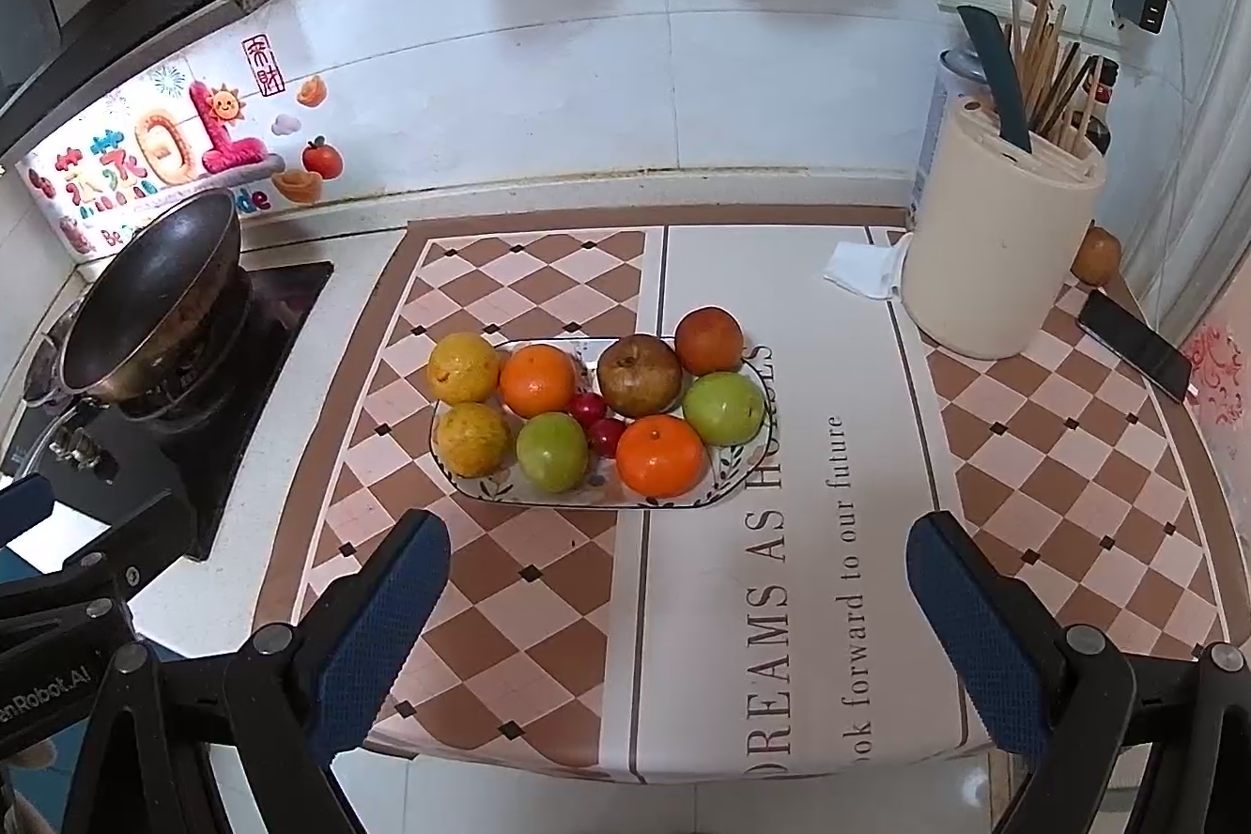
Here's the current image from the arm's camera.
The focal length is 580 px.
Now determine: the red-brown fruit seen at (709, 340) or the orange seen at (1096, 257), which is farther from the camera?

The more distant is the orange.

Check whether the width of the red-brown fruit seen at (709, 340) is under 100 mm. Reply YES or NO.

YES

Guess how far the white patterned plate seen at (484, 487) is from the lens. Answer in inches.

Close to 16.6 in.

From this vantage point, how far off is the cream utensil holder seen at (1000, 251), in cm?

Roughly 40.6 cm from the viewpoint.

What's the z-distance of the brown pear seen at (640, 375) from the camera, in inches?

The brown pear seen at (640, 375) sits about 16.8 in away.

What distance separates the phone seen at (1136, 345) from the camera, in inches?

I'd say 18.8 in.

